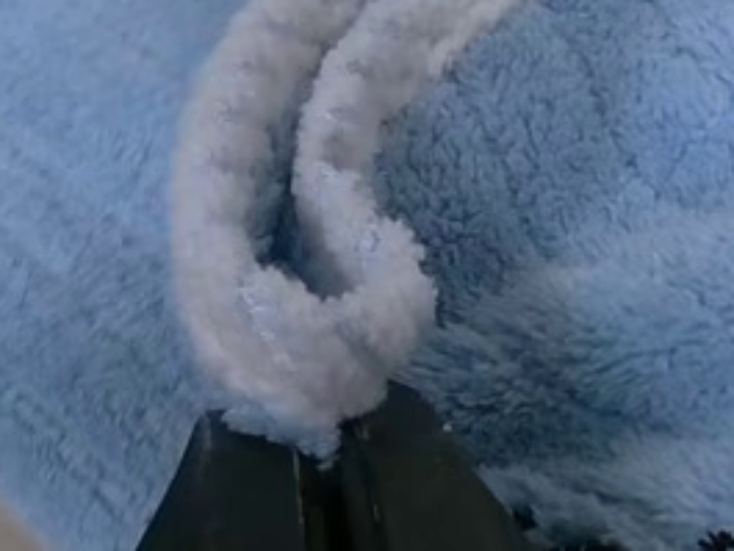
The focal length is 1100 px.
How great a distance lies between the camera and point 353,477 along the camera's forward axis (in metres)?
0.073

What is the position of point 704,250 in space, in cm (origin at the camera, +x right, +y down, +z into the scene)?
(3.0, -0.2, 10.4)

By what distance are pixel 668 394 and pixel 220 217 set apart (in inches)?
1.64

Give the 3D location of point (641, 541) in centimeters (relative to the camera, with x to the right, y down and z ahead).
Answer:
(2.2, 2.1, 9.0)

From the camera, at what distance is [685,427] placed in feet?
0.316

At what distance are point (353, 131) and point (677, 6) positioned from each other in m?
0.043

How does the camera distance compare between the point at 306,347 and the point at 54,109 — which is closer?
the point at 306,347

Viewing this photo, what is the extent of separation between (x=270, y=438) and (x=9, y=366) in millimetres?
49

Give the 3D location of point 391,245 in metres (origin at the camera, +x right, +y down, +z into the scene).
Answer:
(0.002, -0.002, 0.084)

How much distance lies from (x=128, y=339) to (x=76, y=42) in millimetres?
47

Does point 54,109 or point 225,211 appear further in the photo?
point 54,109

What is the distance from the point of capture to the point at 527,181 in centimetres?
10.9

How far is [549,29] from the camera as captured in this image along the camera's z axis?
0.115m

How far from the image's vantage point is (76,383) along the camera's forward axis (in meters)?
0.109

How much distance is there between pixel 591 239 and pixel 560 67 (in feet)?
0.059

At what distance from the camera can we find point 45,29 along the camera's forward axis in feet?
0.456

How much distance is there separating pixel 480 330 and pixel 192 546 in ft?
0.140

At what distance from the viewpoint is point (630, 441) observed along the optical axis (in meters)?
0.096

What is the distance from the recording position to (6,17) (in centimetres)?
14.1

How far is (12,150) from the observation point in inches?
5.03
